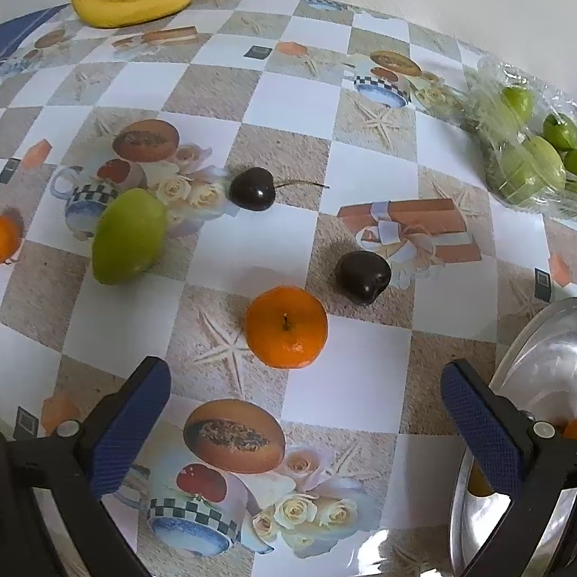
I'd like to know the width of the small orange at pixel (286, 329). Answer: ~1.5 inches
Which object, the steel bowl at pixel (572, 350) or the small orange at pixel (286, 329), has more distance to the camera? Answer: The steel bowl
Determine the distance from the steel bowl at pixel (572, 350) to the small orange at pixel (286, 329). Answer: ~9.0 inches
